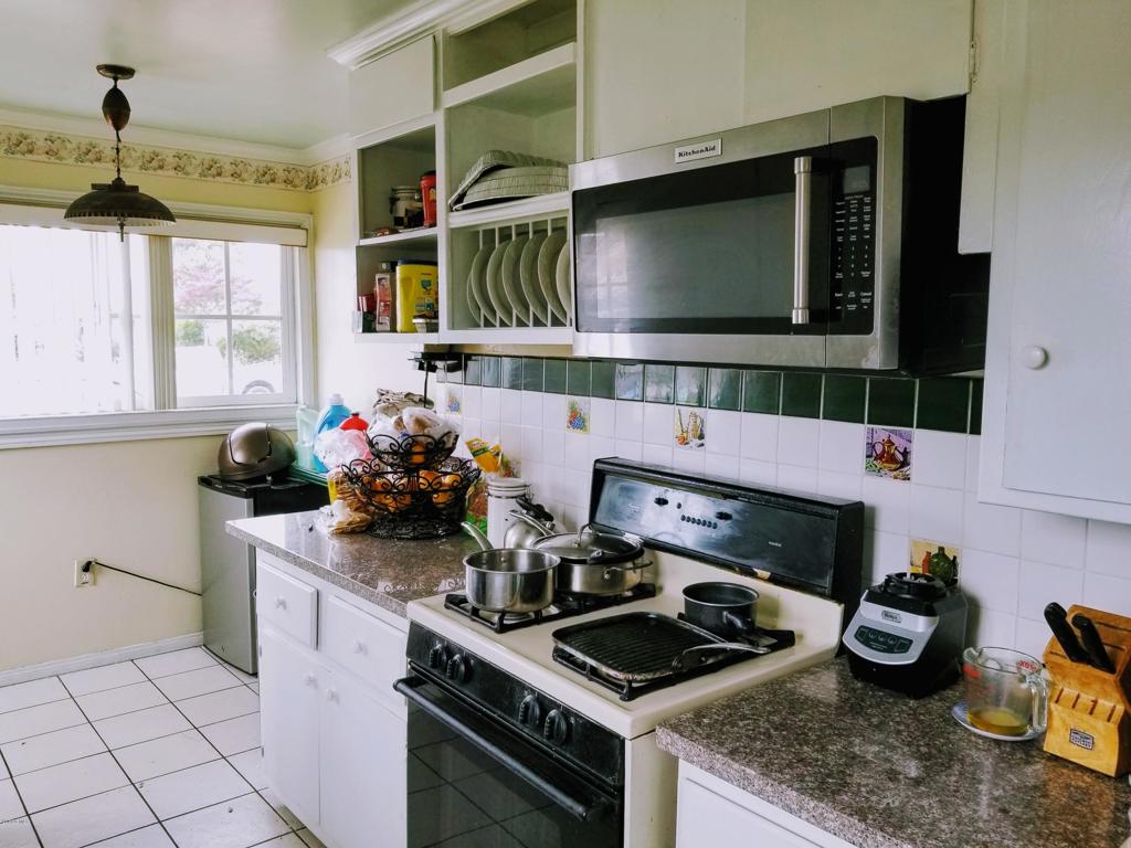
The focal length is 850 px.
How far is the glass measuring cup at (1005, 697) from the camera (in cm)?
142.5
